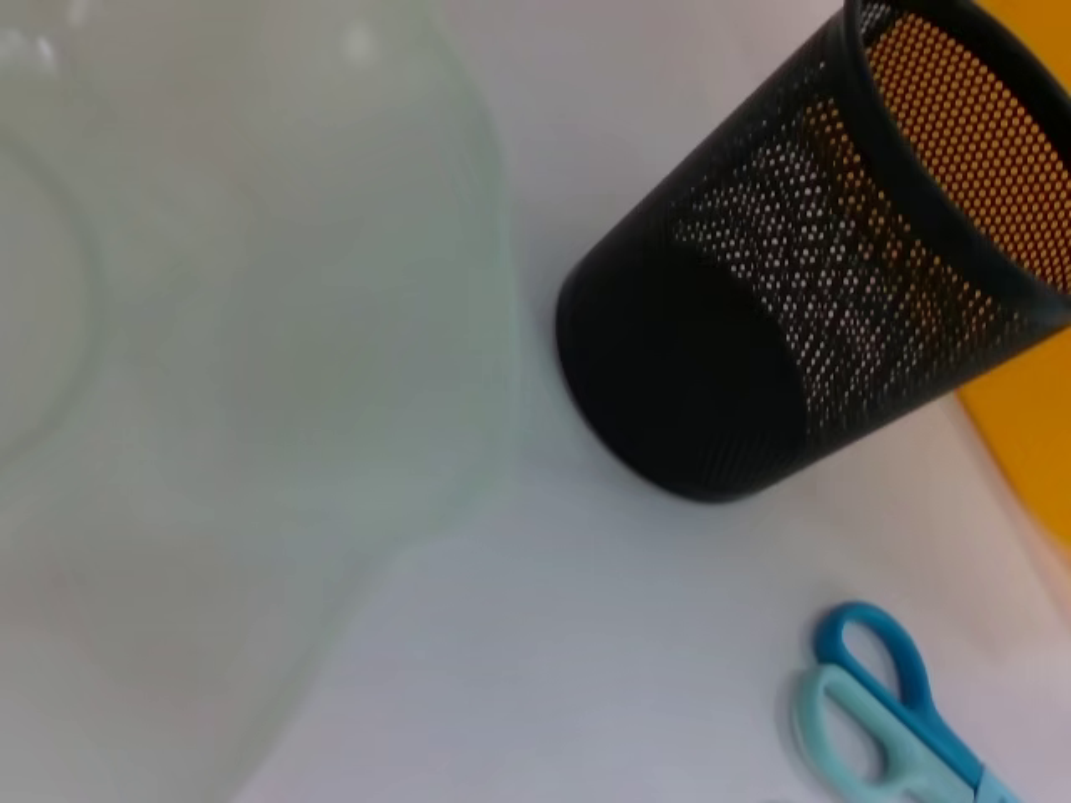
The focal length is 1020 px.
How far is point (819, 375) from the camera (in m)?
0.216
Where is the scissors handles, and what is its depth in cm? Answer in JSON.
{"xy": [871, 705], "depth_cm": 24.9}
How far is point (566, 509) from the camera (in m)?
0.235
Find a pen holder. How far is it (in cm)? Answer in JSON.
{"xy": [804, 301], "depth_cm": 20.6}
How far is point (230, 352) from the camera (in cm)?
20.6
